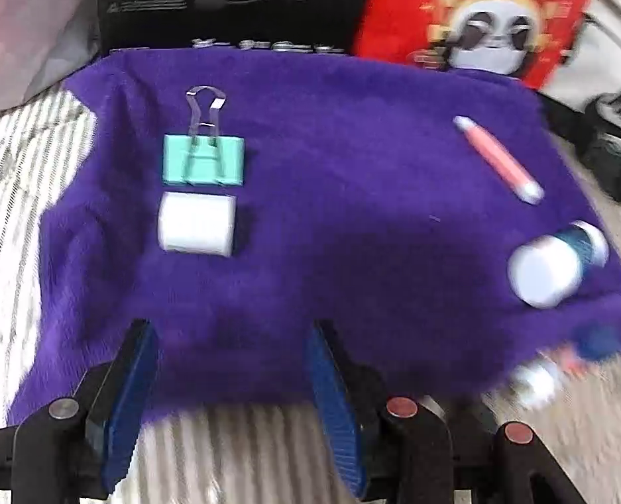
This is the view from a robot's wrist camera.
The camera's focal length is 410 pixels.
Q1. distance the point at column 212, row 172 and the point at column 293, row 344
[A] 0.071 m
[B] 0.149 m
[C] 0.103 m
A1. C

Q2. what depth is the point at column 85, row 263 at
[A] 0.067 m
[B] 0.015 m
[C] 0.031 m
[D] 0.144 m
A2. D

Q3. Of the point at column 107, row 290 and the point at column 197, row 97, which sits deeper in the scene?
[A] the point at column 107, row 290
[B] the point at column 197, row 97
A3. B

